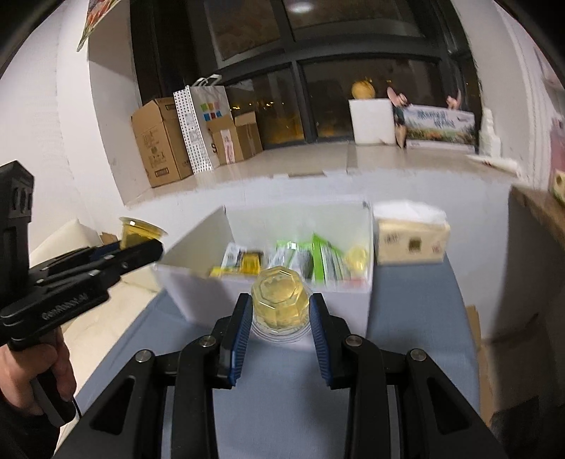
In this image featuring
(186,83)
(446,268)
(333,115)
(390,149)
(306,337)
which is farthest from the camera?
(186,83)

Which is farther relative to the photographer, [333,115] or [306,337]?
[333,115]

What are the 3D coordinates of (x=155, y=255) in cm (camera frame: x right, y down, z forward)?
(-9.9, 0.9, 15.6)

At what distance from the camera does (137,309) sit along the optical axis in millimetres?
769

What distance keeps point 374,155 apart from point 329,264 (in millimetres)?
428

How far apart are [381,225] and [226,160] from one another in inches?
29.83

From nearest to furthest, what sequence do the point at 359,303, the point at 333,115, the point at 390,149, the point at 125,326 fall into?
the point at 359,303 < the point at 390,149 < the point at 125,326 < the point at 333,115

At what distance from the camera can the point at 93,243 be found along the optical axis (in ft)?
3.321

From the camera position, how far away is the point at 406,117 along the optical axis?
0.547m

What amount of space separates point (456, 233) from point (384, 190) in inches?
9.42

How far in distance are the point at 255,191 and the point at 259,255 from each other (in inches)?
7.96

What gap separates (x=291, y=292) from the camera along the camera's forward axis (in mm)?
127

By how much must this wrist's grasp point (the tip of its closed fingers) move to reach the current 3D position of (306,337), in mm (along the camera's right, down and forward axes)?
(32, 76, 113)

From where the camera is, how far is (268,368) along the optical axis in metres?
0.241

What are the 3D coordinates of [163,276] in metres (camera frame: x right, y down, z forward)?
(-0.162, 0.046, 0.273)

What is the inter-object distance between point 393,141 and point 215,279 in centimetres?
78.9

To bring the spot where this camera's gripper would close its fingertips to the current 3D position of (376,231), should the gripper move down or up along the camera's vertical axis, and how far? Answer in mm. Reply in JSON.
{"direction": "up", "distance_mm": 58}

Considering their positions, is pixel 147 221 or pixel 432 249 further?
pixel 147 221

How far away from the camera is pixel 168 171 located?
83.3 cm

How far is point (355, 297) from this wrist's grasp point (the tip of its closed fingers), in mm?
80

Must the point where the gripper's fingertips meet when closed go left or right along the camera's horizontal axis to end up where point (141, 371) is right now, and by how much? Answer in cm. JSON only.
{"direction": "left", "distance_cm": 4.9}

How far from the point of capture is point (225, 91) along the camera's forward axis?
0.903 meters

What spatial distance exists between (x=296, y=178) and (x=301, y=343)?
14.81 inches

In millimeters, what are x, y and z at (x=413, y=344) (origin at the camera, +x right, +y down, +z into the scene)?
(172, 128, 216)

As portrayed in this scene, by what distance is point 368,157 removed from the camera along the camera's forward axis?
0.544 m

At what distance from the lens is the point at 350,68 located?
0.694 meters

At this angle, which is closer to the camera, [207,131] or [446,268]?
[446,268]
